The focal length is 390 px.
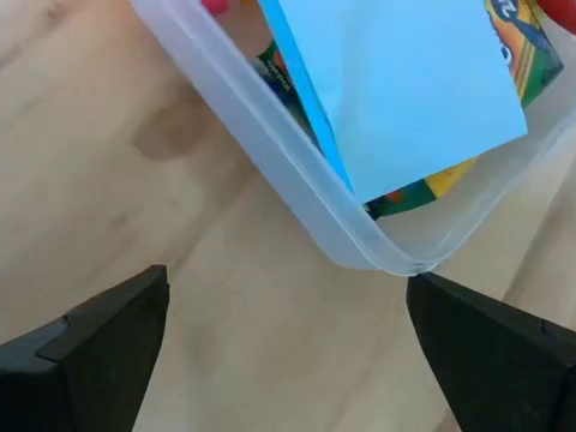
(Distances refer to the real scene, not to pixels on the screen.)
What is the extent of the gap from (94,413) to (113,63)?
10.9 centimetres

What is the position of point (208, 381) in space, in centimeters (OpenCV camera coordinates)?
(-2.7, 5.5, 12.6)

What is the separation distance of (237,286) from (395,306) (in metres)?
0.07

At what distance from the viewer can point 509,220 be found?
196mm

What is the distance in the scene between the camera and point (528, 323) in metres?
0.07

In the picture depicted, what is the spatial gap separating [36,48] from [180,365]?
0.365 ft

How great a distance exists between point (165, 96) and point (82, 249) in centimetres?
5.8

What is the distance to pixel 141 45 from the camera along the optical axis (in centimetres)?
13.2

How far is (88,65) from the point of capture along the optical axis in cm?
12.4

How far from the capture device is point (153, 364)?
0.09 meters

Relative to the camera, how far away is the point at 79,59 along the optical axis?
12.3 centimetres

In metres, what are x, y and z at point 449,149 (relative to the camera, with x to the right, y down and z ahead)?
(0.050, -0.021, 0.125)

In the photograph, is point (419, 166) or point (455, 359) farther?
point (419, 166)

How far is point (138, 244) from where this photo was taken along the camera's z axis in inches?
4.84

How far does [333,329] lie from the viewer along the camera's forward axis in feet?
0.48

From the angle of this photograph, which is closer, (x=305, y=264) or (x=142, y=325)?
(x=142, y=325)

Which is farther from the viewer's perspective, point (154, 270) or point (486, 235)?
point (486, 235)
